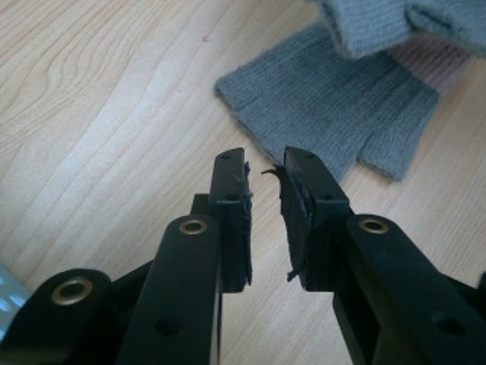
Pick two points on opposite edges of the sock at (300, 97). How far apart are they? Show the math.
Real size ≈ 13.8 cm
Endpoints: (215, 89), (431, 111)
Apparent size = √((431 - 215)² + (111 - 89)²) = 217 px
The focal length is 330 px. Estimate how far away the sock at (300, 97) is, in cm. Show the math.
Distance from the camera = focal length × real size / apparent size = 330 × 13.8 / 217 = 21.0 cm
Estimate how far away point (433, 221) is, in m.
0.191
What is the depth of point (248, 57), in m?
0.206
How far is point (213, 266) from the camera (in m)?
0.064
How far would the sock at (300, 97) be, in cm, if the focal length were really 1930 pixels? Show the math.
Distance from the camera = focal length × real size / apparent size = 1930 × 13.8 / 217 = 122.7 cm
